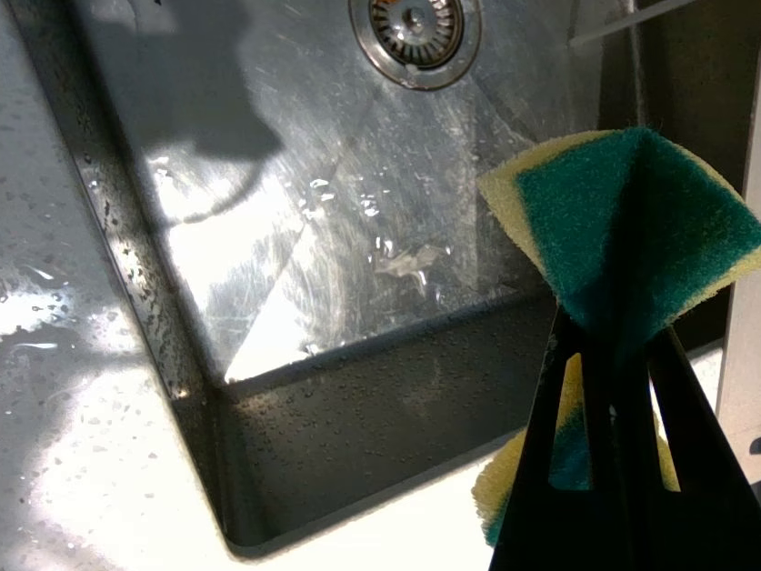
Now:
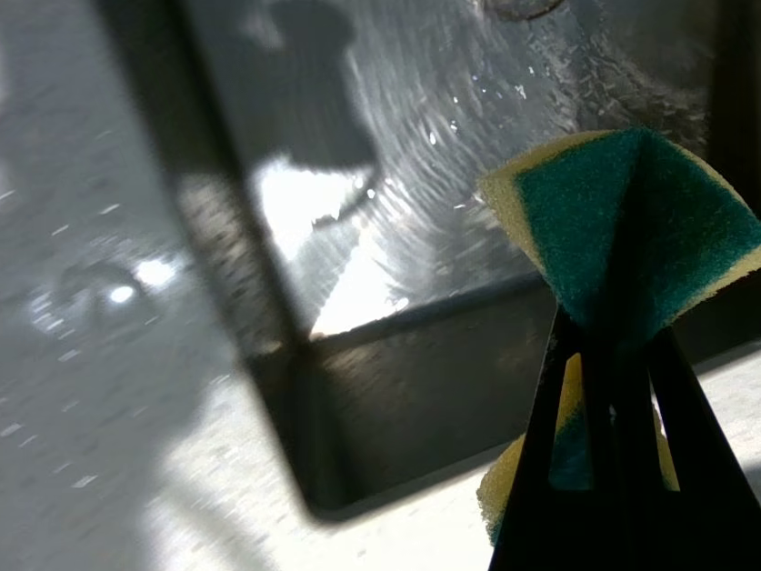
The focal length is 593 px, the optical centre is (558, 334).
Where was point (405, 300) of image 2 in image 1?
[315, 346]
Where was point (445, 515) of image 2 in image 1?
[360, 543]
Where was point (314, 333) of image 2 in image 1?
[226, 378]
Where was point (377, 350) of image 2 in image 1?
[290, 394]
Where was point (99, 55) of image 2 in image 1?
[51, 151]
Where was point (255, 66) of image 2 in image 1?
[169, 128]
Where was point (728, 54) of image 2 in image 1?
[612, 123]
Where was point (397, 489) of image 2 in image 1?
[315, 522]
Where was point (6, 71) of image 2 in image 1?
out of view
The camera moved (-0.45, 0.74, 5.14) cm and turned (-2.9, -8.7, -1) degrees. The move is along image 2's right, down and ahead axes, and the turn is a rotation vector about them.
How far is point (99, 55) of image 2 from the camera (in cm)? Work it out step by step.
Same point in image 1: (51, 151)
Lens distortion: too large to triangulate
Estimated depth ~ 19.1 cm
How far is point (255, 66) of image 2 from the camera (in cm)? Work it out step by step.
Same point in image 1: (169, 128)
Lens distortion: small
Corrected for the turn = (169, 128) rotated by (2.9, 8.7, 1) degrees = (285, 106)
Parallax in y = 106 - 66 = 40 px
Pixels from centre = 106 - 334 = -228 px
Depth = (focal length * move down - pixels from centre * move ahead) / parallax = (593 * 0.74 - (-228) * 5.14) / 40 = (438.82 - (-1171.92)) / 40 = 1610.74 / 40 = 40.3 cm
